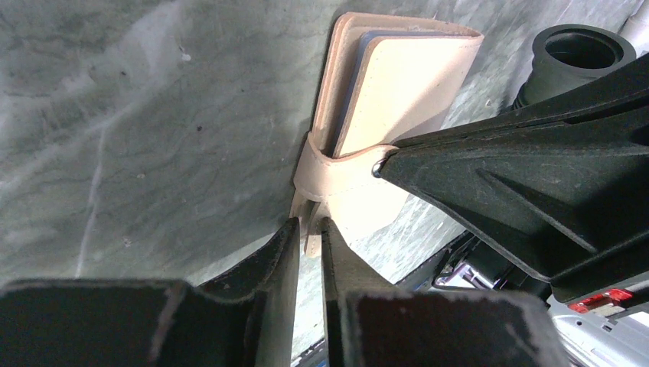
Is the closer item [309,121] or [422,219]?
[309,121]

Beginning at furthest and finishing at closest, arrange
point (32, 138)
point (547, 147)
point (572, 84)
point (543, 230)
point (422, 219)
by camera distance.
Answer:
point (422, 219), point (572, 84), point (543, 230), point (547, 147), point (32, 138)

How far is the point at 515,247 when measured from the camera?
0.432 ft

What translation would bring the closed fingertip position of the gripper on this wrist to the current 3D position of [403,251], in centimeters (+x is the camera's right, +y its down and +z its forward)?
(8.4, 4.6, 17.1)

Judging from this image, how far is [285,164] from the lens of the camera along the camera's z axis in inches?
5.07

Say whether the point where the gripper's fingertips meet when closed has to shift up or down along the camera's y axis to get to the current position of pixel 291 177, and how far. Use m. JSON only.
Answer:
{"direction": "up", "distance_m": 0.021}

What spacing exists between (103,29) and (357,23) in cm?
7.0

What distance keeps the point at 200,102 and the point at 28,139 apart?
0.038 metres

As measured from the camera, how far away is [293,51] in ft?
0.331

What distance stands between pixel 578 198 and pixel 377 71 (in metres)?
0.085

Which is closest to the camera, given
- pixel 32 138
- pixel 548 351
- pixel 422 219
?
pixel 548 351

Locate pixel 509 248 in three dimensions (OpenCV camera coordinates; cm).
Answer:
(7.4, 2.5, 13.1)

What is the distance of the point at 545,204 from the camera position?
0.387 ft

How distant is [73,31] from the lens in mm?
63

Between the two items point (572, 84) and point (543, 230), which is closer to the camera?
point (543, 230)

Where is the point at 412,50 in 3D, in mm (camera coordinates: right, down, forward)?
(29, -45, 109)

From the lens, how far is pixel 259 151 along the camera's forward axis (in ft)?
0.379

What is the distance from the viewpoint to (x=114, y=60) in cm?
7.1

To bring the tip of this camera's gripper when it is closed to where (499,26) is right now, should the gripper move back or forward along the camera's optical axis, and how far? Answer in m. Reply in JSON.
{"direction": "forward", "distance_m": 0.034}

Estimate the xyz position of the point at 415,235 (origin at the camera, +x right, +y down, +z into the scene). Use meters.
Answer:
(0.089, 0.048, 0.317)

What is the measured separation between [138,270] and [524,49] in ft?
0.876

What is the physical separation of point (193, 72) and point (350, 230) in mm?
108

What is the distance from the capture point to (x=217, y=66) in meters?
0.087

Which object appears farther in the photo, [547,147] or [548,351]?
[547,147]

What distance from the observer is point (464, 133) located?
123 millimetres

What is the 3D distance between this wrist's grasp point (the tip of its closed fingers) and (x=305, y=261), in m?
0.048

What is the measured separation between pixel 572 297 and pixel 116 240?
0.521 ft
